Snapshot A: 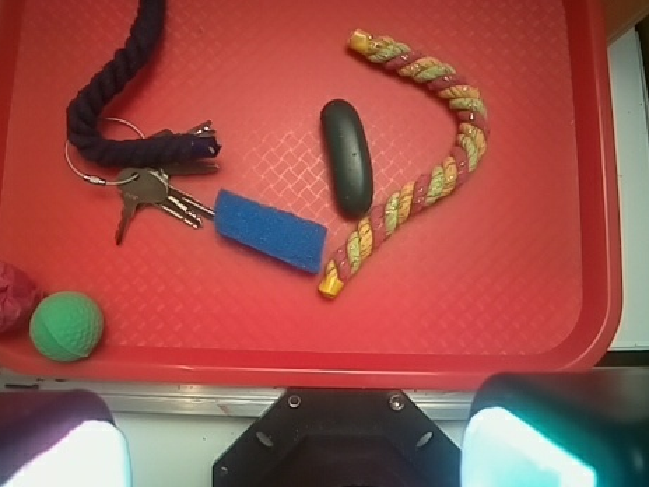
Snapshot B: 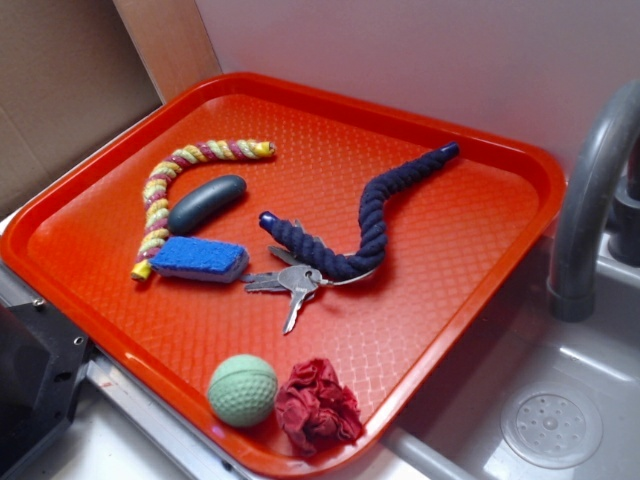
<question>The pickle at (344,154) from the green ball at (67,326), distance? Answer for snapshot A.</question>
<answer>The actual distance between the pickle at (344,154) and the green ball at (67,326) is close to 0.19m.</answer>
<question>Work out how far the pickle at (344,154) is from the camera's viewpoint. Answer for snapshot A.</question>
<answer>The camera sees the pickle at (344,154) at a depth of 0.28m.</answer>
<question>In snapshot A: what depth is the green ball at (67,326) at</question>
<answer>From where the picture was taken, the green ball at (67,326) is about 0.25m away.</answer>
